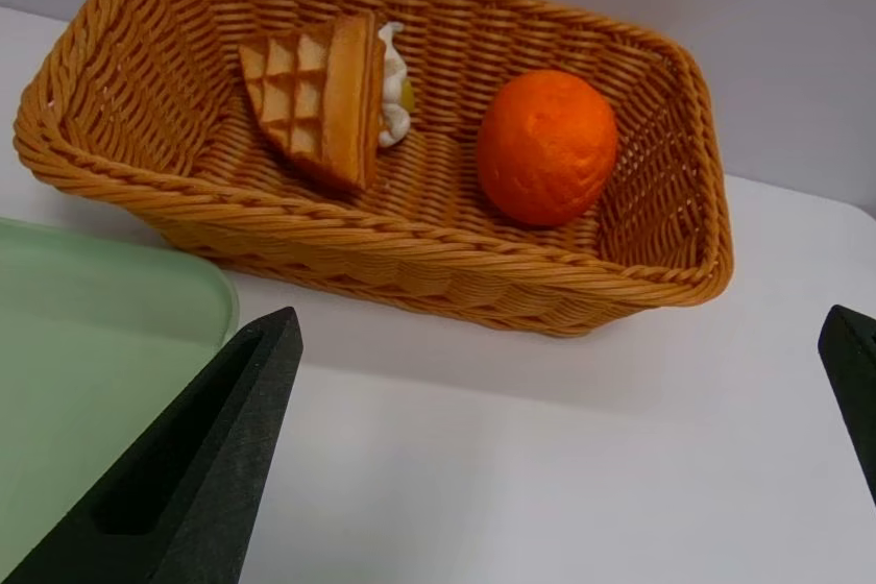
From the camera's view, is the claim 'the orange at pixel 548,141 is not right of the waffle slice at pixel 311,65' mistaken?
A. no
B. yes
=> B.
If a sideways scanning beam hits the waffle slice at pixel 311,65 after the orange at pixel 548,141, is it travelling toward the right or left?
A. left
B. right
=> A.
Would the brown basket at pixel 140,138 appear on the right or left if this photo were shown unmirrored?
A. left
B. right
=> A.
